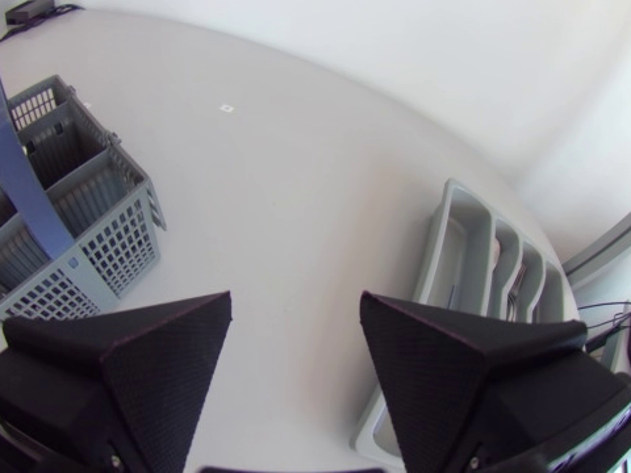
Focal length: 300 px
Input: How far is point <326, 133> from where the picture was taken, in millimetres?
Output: It's about 444 mm away.
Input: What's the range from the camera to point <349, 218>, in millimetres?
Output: Estimated at 367 mm.
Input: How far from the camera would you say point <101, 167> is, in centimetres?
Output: Maybe 18.4 cm.
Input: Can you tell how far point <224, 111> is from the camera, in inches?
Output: Point <224, 111> sits about 15.9 in away.
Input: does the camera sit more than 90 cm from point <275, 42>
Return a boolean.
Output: False
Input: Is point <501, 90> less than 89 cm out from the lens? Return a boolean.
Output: True
